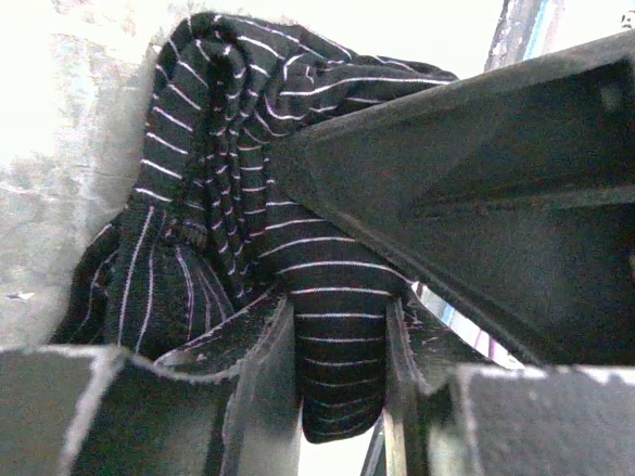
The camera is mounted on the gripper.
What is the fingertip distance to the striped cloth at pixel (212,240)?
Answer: 2.1 in
